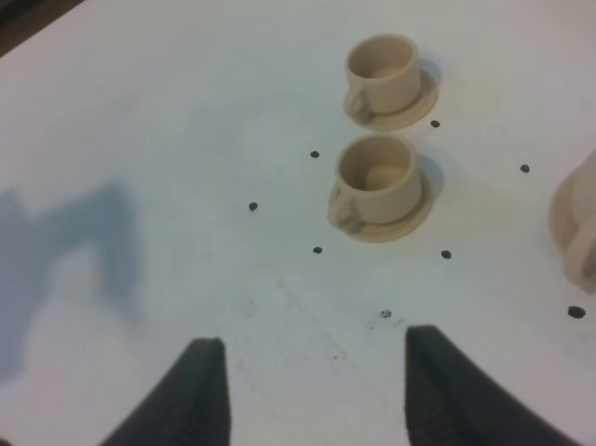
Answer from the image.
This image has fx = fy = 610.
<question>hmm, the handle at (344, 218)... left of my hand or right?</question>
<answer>right</answer>
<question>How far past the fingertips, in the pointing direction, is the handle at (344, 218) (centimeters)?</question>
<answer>29.2</answer>
